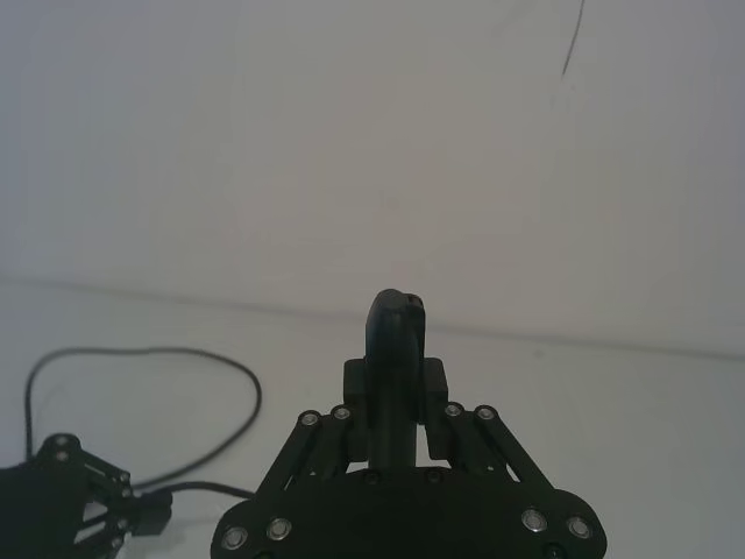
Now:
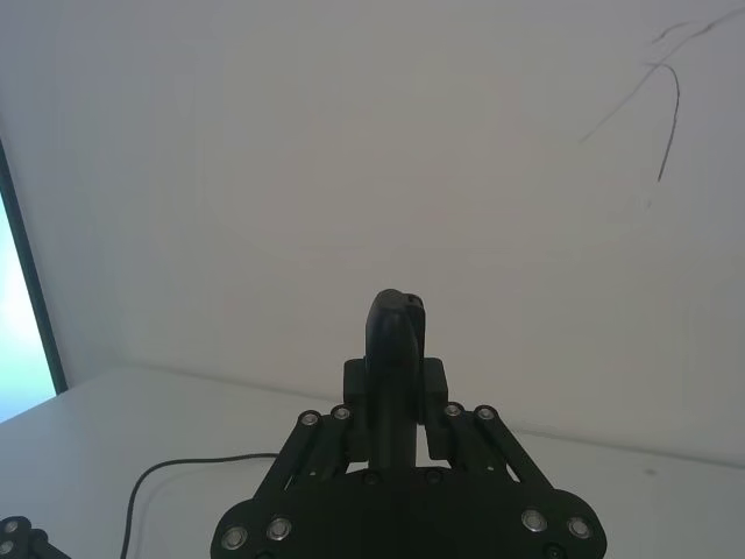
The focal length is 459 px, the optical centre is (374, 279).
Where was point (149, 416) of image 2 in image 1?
[45, 314]
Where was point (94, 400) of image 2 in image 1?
out of view
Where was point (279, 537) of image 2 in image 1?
on the gripper
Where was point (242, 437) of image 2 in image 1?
[155, 328]
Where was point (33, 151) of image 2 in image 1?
out of view
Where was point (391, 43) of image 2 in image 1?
out of view
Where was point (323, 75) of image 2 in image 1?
out of view
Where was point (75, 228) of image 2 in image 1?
out of view
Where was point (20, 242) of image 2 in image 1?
out of view
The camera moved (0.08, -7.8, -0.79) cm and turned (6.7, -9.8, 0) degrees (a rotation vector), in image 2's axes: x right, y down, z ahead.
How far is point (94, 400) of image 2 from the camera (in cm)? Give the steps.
Match in image 1: out of view, so can't triangulate
Depth by eye ≈ 68.8 cm
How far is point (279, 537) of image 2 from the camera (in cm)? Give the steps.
Match in image 1: it moves with the camera, so can't triangulate
Depth by eye ≈ 9.6 cm
